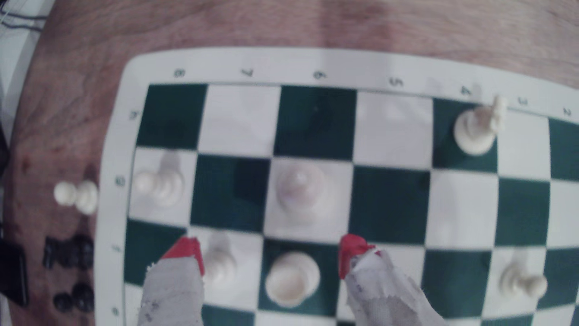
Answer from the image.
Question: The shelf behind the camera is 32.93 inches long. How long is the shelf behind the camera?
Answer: 32.93 inches

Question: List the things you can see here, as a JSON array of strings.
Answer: ["chessboard", "white chess pieces", "black chess pieces", "gripper fingers with red tips", "wooden table"]

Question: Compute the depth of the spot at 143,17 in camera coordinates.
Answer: 19.3 cm

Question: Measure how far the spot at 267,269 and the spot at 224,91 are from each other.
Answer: 8.9 cm

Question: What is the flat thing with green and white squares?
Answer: A chessboard

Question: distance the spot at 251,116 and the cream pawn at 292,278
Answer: 8.1 cm

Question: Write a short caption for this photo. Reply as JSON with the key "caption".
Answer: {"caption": "A red-tipped gripper reaching over white chess pieces on a green and white board"}

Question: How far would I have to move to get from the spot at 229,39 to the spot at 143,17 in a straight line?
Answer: 6.6 cm

